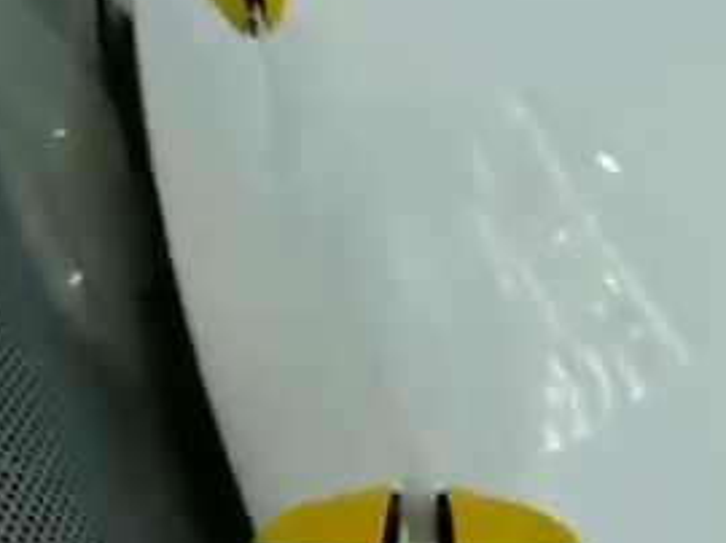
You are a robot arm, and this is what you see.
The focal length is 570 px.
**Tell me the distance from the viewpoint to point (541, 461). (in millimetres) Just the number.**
198

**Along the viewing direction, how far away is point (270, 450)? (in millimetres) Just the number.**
186

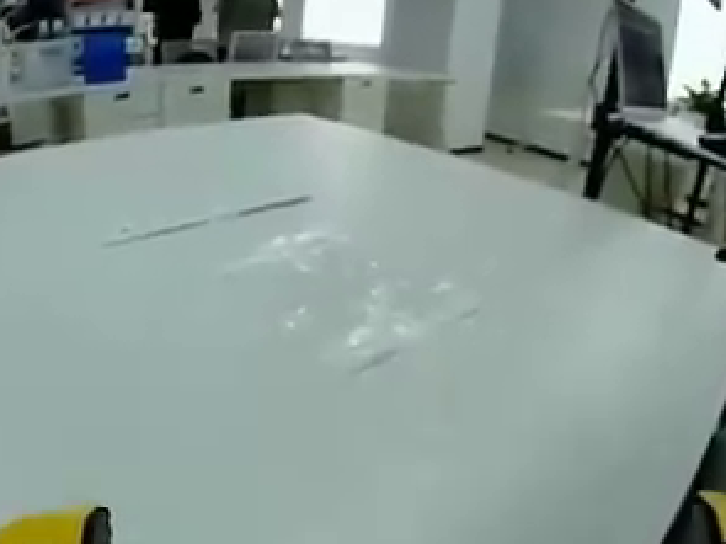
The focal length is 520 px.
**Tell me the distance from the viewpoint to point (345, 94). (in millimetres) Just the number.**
3235

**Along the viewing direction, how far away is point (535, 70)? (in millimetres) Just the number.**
4724

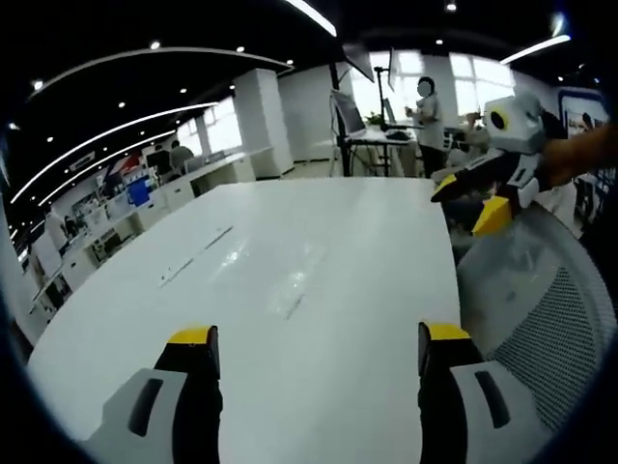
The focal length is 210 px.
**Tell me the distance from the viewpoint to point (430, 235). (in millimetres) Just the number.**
388

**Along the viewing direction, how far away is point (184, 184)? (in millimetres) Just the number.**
2057

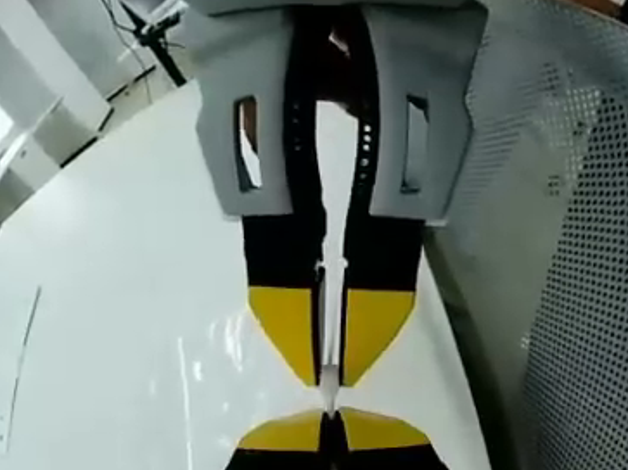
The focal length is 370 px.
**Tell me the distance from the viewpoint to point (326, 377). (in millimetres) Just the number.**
127

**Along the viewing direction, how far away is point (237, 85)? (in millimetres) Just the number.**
92

